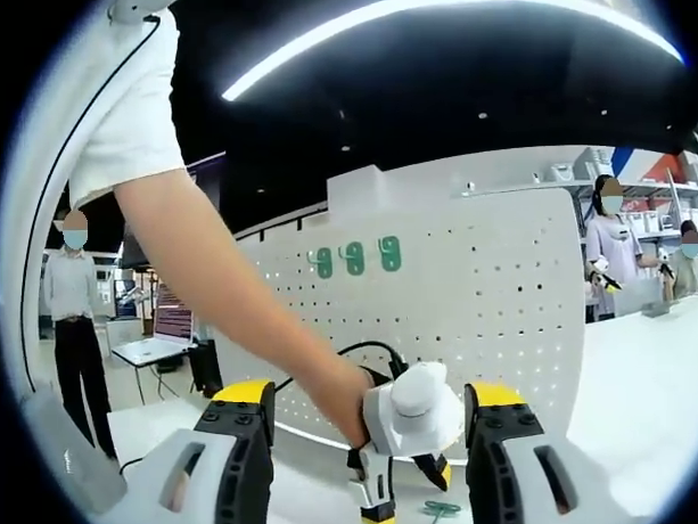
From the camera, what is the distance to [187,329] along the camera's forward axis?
0.68 meters

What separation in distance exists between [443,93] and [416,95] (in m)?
0.27

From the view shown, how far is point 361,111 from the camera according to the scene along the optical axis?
7.090 ft

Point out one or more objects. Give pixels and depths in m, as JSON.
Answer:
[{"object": "upright white pegboard", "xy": [489, 288], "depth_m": 0.243}]

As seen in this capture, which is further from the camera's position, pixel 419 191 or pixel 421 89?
pixel 419 191

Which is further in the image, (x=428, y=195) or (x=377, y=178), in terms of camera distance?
(x=377, y=178)

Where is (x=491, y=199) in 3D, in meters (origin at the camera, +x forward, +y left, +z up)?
(0.246, -0.169, 0.076)

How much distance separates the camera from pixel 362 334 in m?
0.32

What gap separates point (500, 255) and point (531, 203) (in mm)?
78

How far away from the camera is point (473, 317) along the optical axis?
0.25 meters

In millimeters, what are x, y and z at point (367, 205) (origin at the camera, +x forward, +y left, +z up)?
(2916, -220, 697)

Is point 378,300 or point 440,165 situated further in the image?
point 440,165

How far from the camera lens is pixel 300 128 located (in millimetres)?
2376

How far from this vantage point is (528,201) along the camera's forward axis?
0.22 meters

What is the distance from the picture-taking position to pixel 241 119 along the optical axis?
2094 mm

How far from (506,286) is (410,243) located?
0.425 feet

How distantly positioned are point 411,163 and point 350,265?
9.931ft

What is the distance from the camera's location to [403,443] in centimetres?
14.1
